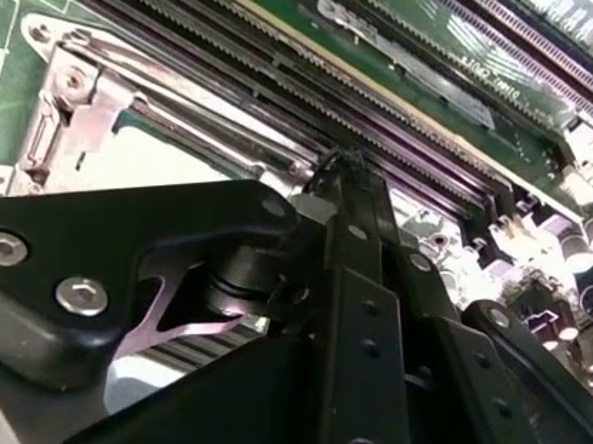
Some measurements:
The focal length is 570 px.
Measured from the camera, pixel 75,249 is 82 millimeters away.
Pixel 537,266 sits 180 millimeters from the camera.
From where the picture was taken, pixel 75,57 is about 144 millimeters away.
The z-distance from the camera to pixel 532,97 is 142 millimeters.
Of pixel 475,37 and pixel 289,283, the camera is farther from pixel 475,37.
